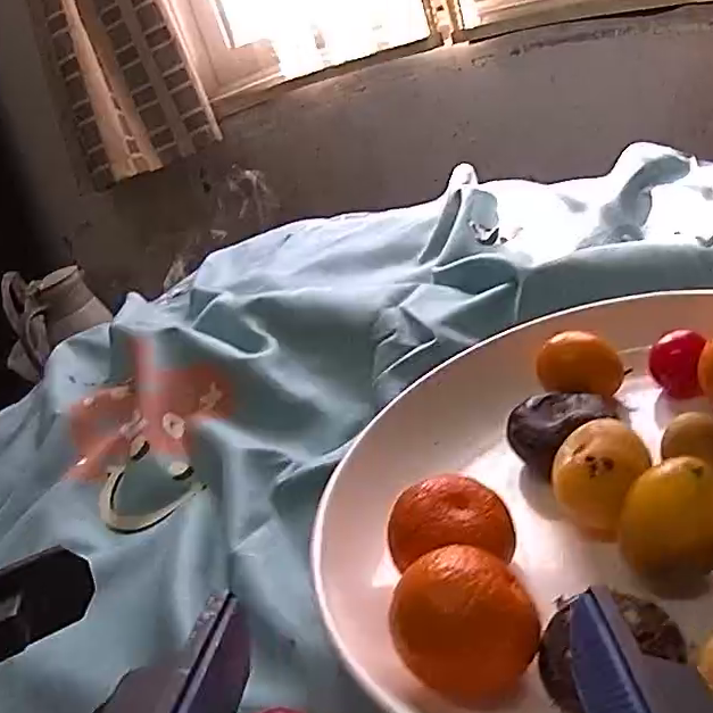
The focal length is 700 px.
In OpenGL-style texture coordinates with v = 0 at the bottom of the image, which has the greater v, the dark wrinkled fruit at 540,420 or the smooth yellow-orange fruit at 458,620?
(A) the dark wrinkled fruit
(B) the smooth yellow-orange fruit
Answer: (A)
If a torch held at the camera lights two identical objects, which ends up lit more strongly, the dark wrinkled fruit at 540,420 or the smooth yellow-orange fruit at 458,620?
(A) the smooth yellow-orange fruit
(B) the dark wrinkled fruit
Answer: (A)
